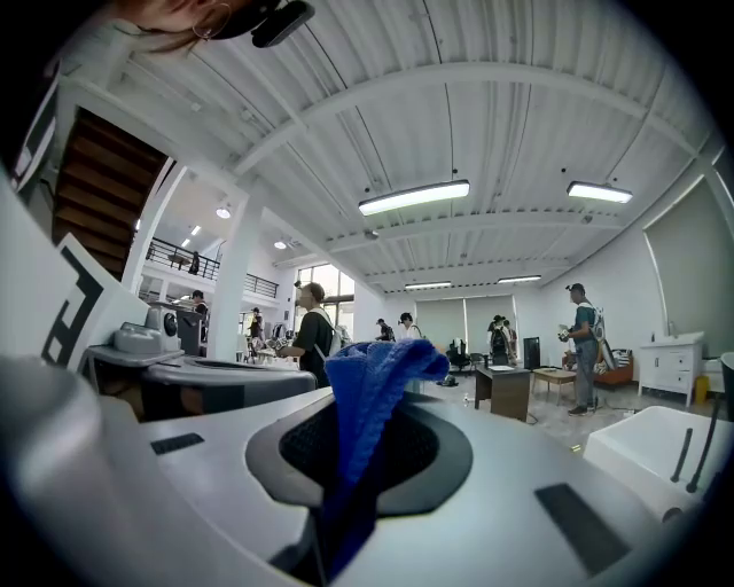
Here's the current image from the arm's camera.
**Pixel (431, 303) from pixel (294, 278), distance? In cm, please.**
426.4 cm

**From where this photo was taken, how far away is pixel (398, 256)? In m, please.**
3.666 m

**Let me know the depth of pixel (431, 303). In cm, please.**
502.9 cm

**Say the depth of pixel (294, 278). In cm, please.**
514.9 cm

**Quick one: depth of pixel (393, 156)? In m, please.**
1.471 m

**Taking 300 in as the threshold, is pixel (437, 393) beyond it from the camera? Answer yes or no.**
no

